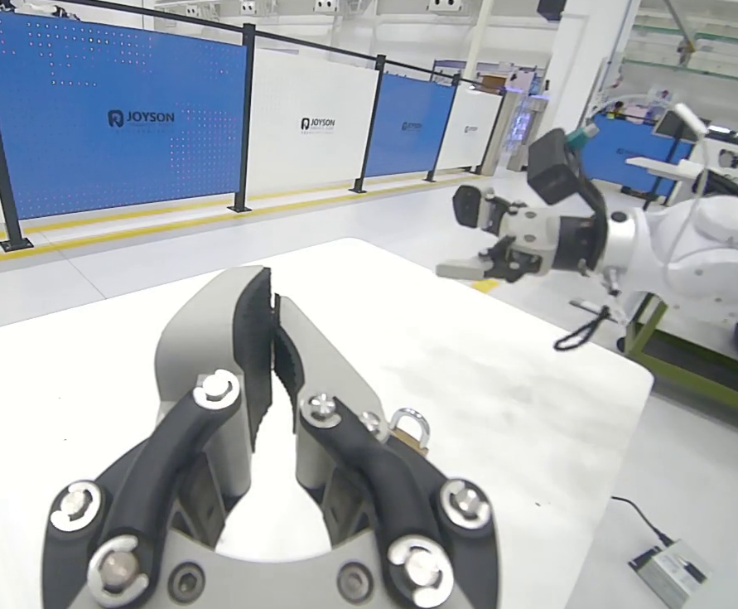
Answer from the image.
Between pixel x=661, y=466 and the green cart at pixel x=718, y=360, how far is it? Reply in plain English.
Measured in 3D, the distance from the green cart at pixel x=718, y=360 to pixel x=661, y=466 is 0.82 m.

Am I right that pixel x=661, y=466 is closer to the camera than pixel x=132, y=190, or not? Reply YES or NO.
YES.

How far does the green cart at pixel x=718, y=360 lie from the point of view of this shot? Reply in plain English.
The green cart at pixel x=718, y=360 lies at roughly 1.96 m from the camera.

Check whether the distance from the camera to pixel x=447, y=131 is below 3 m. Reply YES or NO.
NO.

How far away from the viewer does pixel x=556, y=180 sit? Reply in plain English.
The camera sees pixel x=556, y=180 at a depth of 0.37 m.

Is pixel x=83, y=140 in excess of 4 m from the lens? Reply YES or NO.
NO.

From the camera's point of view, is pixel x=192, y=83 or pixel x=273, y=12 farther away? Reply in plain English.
Comparing pixel x=192, y=83 and pixel x=273, y=12, the more distant object is pixel x=273, y=12.

